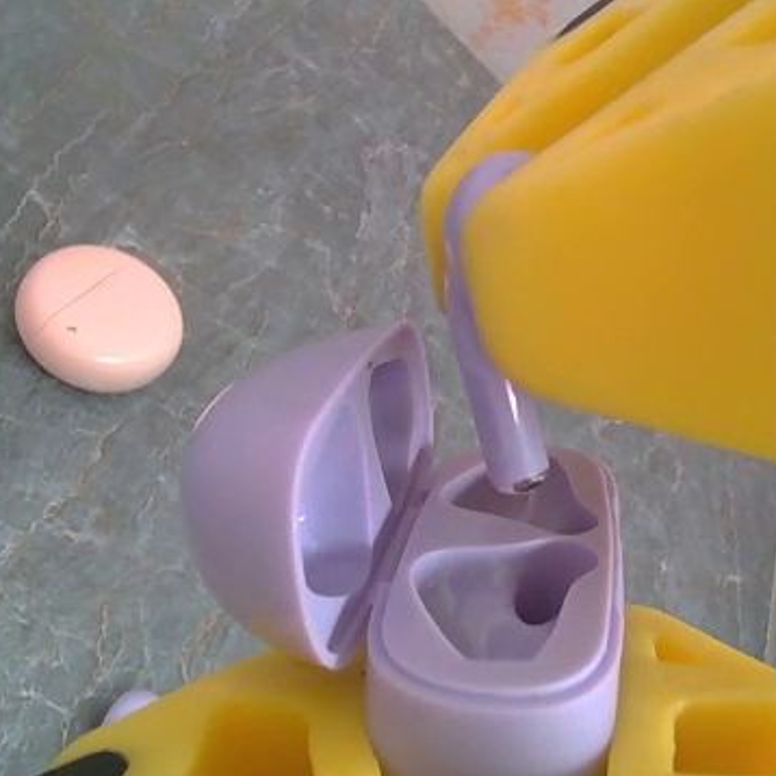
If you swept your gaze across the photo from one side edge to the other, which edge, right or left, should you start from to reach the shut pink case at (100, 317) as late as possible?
Right.

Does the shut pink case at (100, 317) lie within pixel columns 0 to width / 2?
Yes.

